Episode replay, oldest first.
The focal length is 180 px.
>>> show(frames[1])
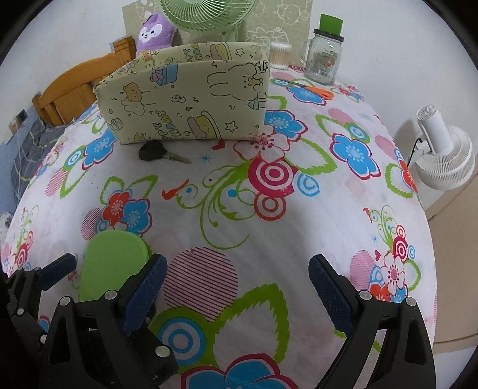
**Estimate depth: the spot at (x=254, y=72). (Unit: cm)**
Somewhere near 13.2 cm.

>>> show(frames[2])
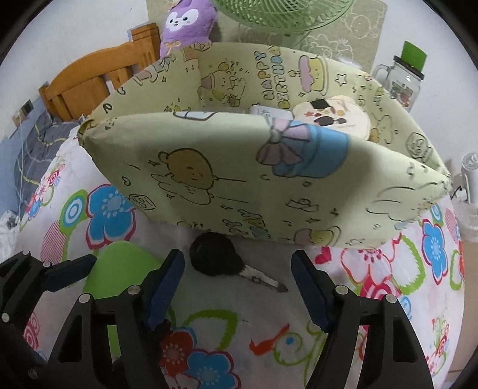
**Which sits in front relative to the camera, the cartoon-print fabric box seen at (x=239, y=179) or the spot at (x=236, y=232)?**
The closer one is the cartoon-print fabric box seen at (x=239, y=179).

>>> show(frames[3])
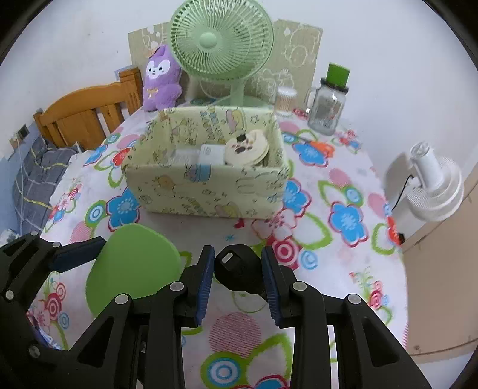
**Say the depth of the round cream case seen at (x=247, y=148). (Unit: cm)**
I'd estimate 27.7 cm.

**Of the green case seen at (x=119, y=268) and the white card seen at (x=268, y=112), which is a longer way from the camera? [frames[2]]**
The white card is the farther one.

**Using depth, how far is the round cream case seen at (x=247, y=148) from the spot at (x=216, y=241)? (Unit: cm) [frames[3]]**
Straight line: 14.7 cm.

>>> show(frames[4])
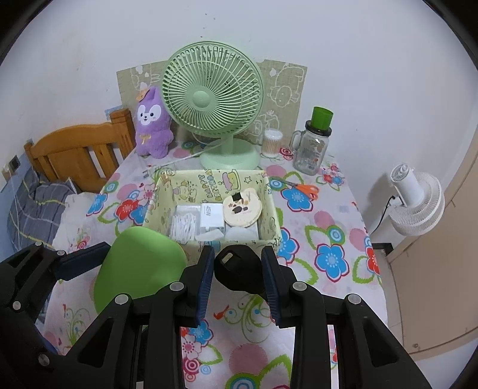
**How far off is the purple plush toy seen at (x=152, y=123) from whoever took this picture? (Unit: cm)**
The camera is 45.0 cm from the purple plush toy seen at (x=152, y=123).

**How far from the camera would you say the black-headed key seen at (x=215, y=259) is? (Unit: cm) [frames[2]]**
Roughly 12.3 cm from the viewpoint.

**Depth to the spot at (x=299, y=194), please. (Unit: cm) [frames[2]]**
Roughly 7.2 cm from the viewpoint.

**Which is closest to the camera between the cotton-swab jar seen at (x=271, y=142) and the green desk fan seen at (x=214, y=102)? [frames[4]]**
The green desk fan.

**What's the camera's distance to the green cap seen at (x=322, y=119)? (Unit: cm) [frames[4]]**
37.6 cm or so.

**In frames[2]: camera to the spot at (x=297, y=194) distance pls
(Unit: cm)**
I'd estimate 7.3 cm.

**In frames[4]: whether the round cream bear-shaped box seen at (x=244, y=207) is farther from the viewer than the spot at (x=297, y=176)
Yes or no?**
No

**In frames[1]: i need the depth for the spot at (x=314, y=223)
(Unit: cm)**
Close to 15.4 cm.

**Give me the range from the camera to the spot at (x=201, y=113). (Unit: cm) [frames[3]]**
About 27.5 cm from the camera.

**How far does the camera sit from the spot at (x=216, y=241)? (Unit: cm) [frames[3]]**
It's about 24.1 cm away.

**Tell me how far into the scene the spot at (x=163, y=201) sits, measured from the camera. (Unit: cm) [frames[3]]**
Close to 23.1 cm.

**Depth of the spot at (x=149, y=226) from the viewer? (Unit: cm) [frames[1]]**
Depth: 15.2 cm.

